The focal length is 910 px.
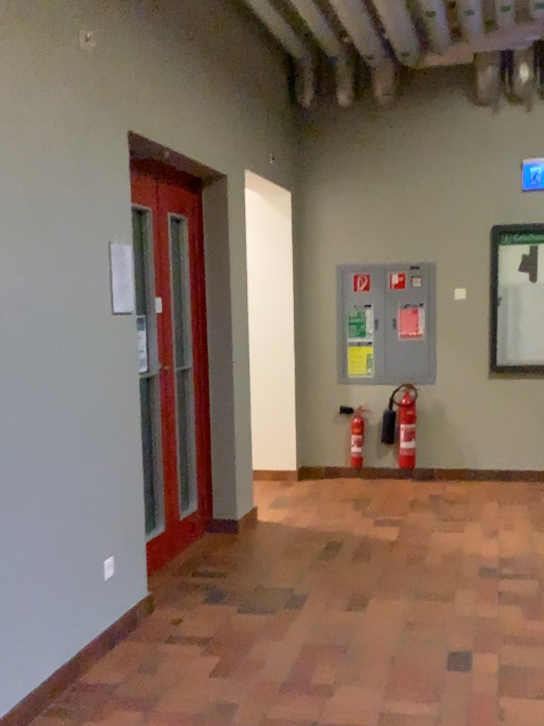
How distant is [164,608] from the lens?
4.32 m

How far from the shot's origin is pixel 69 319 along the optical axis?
3521mm

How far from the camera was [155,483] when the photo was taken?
4.59 metres

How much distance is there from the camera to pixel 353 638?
3.84 meters

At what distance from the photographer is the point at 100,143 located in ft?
12.5

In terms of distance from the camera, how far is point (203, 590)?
4589 mm

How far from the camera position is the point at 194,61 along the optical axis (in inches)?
194

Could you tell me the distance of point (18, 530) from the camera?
10.2ft
